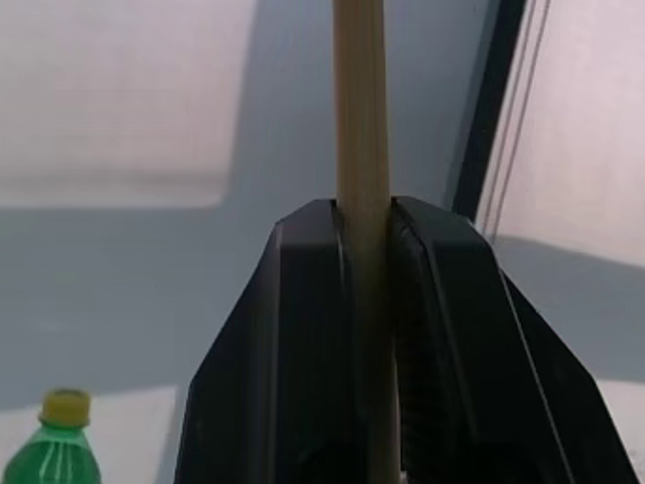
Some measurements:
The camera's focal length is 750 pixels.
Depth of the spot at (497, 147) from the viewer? About 0.911 m
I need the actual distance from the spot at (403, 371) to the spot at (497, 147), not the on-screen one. About 0.860 m
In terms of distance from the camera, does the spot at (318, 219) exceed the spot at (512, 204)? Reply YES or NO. NO
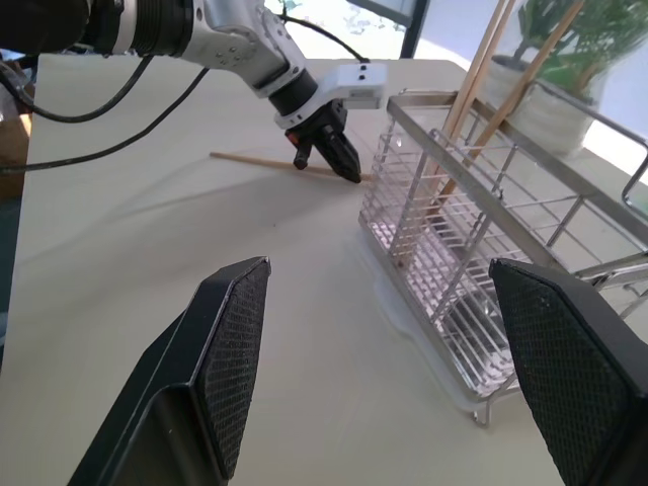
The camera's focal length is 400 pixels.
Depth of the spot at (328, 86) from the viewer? About 0.389 m
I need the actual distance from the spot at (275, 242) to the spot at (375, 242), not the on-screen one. About 0.094 m
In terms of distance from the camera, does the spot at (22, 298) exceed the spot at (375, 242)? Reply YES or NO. NO
